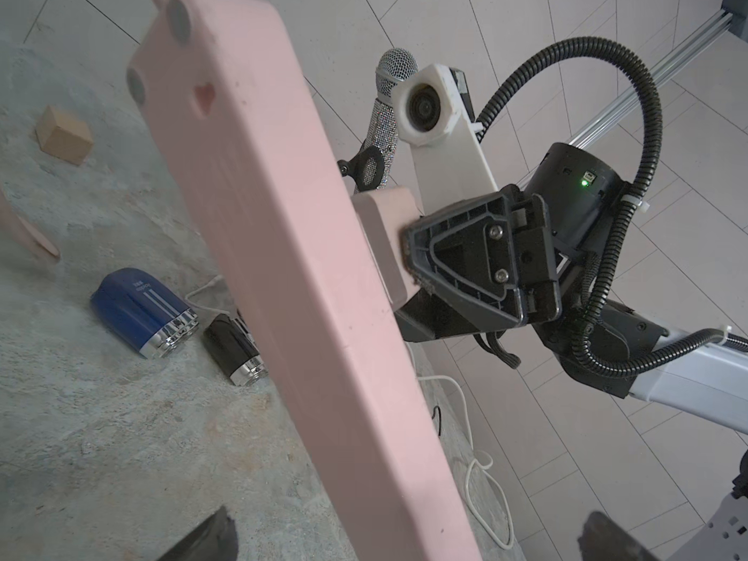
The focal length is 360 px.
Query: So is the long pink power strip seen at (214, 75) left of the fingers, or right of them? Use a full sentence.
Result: The long pink power strip seen at (214, 75) lies to the gripper's left.
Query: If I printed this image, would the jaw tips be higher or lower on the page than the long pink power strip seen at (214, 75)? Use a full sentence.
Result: In the image, the jaw tips appear lower than the long pink power strip seen at (214, 75).
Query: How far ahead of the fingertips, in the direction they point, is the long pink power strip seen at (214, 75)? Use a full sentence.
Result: In the pointing direction, the distance still to close between the jaws and the long pink power strip seen at (214, 75) is 3.7 centimeters.
